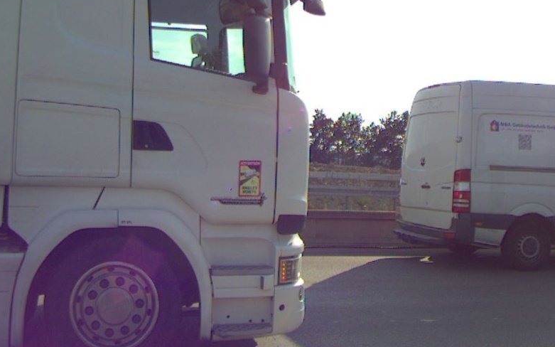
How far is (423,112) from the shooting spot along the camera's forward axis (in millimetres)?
9724

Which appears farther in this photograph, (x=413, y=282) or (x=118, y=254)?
(x=413, y=282)

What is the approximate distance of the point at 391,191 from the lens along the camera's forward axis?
10.2 m

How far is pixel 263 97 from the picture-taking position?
4.95 m

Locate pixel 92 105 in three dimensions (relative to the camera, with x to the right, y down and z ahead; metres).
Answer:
(-1.22, -0.43, 4.56)

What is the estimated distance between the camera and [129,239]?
499cm

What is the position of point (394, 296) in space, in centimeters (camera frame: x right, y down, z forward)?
(125, 126, 755)

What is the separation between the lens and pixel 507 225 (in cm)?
988

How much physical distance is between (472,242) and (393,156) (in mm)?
1583

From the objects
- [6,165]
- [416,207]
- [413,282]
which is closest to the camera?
[6,165]

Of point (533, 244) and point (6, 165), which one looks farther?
point (533, 244)

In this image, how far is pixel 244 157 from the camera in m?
4.91

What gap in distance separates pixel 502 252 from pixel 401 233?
1420mm

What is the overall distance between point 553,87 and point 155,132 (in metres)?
7.37

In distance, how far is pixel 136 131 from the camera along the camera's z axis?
15.2ft

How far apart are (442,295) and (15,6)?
17.3ft

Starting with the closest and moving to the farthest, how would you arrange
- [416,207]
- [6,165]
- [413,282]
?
[6,165] → [413,282] → [416,207]

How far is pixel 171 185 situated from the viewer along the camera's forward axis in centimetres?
476

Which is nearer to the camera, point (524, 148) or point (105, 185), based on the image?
point (105, 185)

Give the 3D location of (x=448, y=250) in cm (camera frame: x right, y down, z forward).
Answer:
(276, 120, 1151)

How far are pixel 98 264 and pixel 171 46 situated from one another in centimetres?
150

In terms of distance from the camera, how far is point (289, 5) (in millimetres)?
4993

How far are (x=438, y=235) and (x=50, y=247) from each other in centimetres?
630
